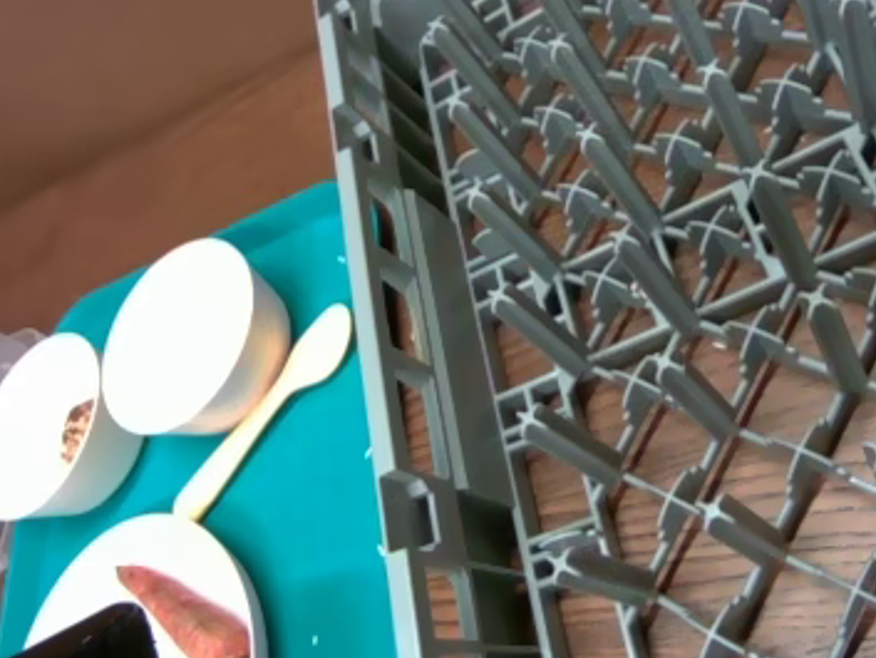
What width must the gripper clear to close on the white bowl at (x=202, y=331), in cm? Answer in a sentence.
The real width of the white bowl at (x=202, y=331) is roughly 12 centimetres.
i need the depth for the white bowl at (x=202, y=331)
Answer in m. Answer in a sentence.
Measured from the camera, the white bowl at (x=202, y=331) is 0.46 metres away.
